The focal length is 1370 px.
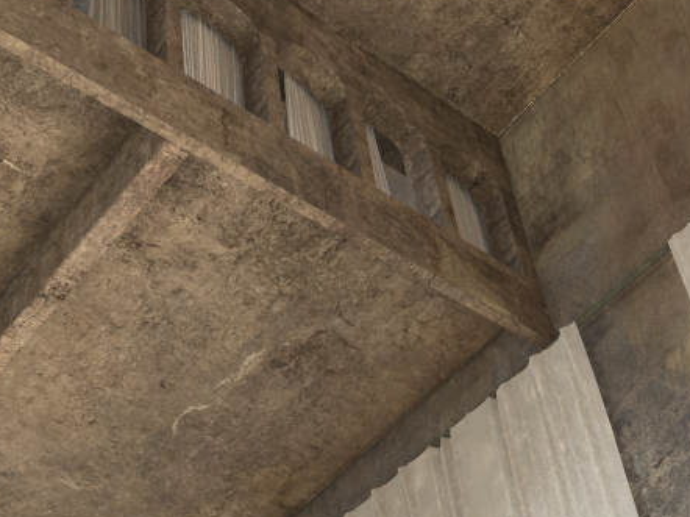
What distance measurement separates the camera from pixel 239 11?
36.3 feet

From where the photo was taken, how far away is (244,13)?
11.1m

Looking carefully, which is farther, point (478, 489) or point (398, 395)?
point (398, 395)

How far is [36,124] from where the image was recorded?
9.78m

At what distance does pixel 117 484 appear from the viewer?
1241cm

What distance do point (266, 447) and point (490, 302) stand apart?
2.81 metres

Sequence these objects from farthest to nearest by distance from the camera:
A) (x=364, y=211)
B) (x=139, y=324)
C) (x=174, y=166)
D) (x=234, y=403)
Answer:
1. (x=234, y=403)
2. (x=139, y=324)
3. (x=364, y=211)
4. (x=174, y=166)

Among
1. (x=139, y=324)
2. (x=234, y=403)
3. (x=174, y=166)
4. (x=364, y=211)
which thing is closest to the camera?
(x=174, y=166)

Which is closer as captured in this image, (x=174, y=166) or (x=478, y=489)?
(x=174, y=166)

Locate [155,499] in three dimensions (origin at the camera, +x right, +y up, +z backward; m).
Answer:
(-1.74, -2.21, -12.59)

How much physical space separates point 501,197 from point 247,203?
2.73 meters

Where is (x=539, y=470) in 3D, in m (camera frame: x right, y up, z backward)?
(1.46, -1.60, -10.19)

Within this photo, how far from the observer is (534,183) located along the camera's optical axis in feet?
40.0

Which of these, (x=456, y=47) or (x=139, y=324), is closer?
(x=139, y=324)

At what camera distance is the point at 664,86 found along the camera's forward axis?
11311 millimetres

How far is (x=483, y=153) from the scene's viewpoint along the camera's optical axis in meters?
12.5

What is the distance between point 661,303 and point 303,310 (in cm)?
289

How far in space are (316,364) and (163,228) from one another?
6.37 ft

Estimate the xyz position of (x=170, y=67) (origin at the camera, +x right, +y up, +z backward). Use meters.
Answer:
(-1.18, 1.29, -9.70)

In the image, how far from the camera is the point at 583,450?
391 inches

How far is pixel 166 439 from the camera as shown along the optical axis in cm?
1207

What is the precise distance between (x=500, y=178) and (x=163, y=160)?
3958mm

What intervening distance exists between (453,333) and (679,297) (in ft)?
7.20
